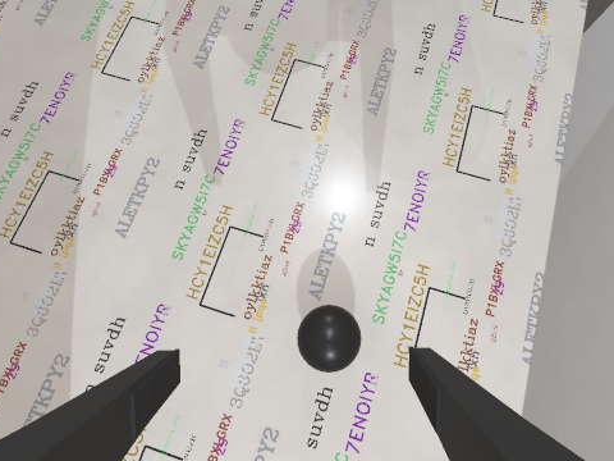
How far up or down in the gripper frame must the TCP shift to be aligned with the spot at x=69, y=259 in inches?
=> Just 1.1 in up.
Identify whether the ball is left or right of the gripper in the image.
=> Right, judging by the image.
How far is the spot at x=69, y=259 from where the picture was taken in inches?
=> Approximately 8.9 in.
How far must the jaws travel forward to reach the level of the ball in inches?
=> 1.7 in along the approach axis.
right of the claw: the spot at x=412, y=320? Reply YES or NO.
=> YES
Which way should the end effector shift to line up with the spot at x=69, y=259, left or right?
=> That's left.
